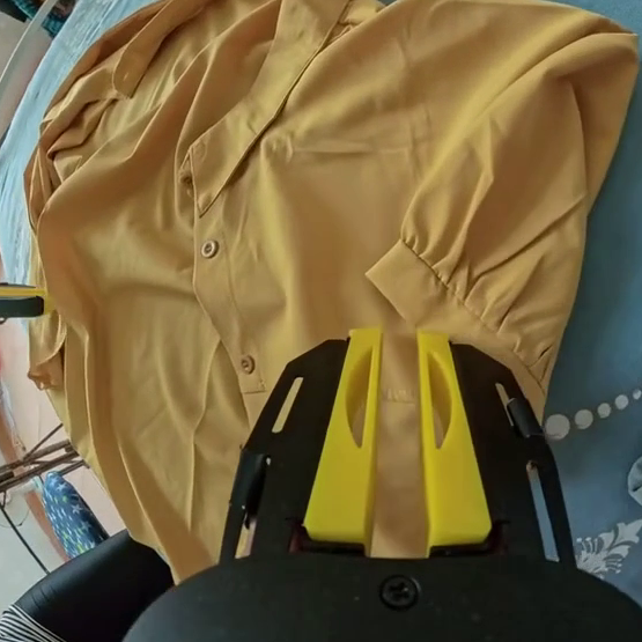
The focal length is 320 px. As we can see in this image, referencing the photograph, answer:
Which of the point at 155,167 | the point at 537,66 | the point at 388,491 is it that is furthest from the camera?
the point at 155,167

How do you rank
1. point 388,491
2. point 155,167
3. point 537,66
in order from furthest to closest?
point 155,167, point 388,491, point 537,66

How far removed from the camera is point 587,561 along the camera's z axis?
178 mm

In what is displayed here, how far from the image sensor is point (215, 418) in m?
0.32

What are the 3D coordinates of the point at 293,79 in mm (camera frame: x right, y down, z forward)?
(-35, -209, 243)

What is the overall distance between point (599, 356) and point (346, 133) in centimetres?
26.3

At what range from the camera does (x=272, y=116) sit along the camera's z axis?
0.26m

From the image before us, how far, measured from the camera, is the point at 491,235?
17.3 cm

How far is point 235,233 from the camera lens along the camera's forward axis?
0.921ft

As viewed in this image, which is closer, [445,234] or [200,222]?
[445,234]

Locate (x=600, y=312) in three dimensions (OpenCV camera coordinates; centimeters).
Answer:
(20.1, -0.9, 17.6)

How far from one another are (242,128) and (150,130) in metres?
0.12

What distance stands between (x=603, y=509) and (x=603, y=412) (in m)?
0.10

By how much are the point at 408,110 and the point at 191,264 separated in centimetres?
23.4

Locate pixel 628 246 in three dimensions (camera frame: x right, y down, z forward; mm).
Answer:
(220, -61, 161)

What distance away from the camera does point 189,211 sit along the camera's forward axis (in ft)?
1.01

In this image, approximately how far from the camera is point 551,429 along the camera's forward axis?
19.4 centimetres

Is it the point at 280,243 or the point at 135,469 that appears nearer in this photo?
the point at 280,243

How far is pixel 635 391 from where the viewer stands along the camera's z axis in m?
0.17

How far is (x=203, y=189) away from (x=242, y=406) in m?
0.20

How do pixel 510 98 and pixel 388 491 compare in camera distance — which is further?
pixel 388 491

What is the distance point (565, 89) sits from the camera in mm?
145

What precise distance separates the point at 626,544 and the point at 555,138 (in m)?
0.36
